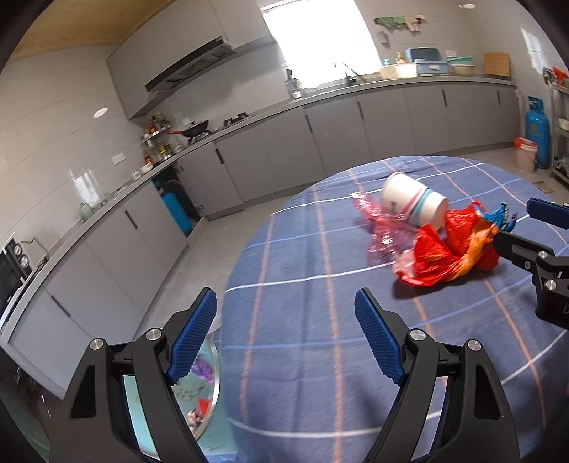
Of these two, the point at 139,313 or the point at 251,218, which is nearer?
the point at 139,313

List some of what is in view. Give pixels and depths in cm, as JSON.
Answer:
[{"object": "metal basin", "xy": [213, 373], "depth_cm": 21.0}]

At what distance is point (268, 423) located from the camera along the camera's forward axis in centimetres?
13.5

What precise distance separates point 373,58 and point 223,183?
2.021 meters

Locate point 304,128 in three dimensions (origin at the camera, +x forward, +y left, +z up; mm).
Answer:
(1611, -156, 841)

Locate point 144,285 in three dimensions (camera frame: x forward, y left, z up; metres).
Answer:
(1.242, 0.957, -0.350)

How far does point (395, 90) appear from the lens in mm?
1315

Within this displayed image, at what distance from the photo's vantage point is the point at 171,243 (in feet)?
5.265

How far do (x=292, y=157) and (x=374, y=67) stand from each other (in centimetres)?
136.7

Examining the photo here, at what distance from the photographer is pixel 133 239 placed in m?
1.231

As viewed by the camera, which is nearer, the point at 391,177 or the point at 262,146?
the point at 391,177

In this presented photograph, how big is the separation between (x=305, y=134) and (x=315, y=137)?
84 millimetres

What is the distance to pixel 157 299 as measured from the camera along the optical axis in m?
1.339

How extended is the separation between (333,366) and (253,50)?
2.487 m

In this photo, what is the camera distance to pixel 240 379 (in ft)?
0.585

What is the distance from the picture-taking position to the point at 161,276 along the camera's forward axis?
1430 millimetres

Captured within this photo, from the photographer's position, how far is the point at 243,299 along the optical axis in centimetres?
27.4

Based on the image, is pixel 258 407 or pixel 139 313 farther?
pixel 139 313
